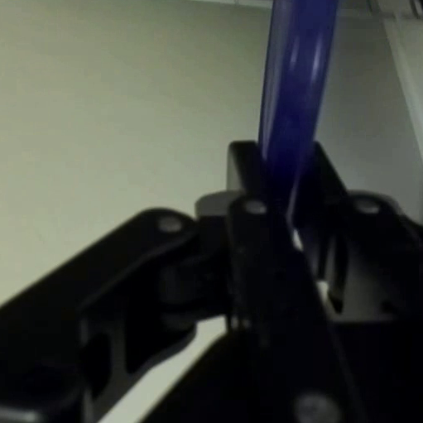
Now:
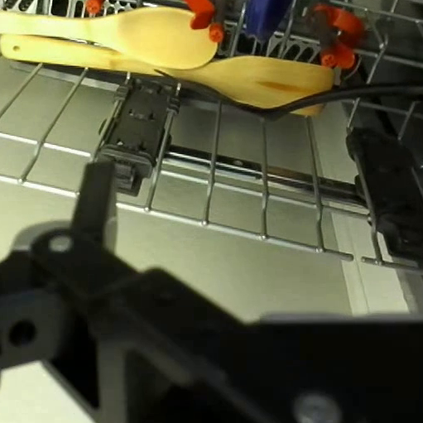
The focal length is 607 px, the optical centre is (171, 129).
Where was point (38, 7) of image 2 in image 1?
out of view
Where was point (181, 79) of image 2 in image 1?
out of view
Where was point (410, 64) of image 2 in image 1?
out of view
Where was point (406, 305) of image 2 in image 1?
out of view
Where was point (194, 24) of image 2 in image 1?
out of view
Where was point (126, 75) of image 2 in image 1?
out of view
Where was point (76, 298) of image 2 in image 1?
on the gripper
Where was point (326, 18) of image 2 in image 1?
out of view
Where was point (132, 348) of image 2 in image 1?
on the gripper
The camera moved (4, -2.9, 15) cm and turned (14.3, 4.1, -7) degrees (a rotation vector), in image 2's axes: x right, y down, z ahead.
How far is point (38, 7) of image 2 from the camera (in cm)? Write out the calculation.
Same point in image 1: out of view, so can't triangulate
Depth by eye ~ 53.1 cm
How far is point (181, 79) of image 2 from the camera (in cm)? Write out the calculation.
Same point in image 1: out of view, so can't triangulate
Depth by eye ~ 53.7 cm
